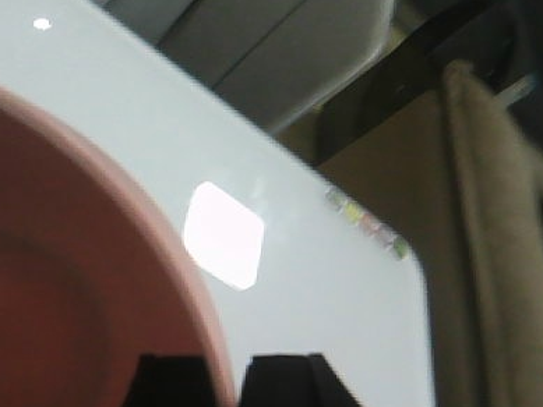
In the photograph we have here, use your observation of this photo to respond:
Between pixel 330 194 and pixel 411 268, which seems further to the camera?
pixel 411 268

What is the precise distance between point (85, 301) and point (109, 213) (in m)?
0.027

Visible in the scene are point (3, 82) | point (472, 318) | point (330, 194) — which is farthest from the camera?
point (472, 318)

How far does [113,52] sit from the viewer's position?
63.5cm

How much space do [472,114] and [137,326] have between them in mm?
1501

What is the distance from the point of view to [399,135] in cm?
168.7

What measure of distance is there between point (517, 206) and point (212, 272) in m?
0.960

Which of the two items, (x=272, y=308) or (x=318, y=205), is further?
(x=318, y=205)

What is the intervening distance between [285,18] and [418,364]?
1.984 ft

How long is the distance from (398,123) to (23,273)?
1.610 meters

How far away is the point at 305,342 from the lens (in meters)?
0.634

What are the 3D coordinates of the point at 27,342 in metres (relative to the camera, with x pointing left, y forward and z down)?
(0.061, 0.167, 0.035)

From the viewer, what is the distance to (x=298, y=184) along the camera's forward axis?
0.753 metres

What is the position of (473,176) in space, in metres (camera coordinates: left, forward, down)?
(-0.408, 1.438, -0.055)

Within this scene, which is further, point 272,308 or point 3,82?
point 272,308

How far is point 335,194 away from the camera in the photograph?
80.0cm

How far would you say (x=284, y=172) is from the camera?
2.443 feet

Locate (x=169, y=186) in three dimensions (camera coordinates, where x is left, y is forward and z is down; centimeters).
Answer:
(9.0, 60.3, -1.6)

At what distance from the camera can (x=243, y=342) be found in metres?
0.575

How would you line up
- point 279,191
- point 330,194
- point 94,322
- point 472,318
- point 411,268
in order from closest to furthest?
point 94,322 → point 279,191 → point 330,194 → point 411,268 → point 472,318

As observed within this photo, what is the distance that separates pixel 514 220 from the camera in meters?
1.358

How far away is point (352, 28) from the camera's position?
106.5 cm

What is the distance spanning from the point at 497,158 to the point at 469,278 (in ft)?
1.019
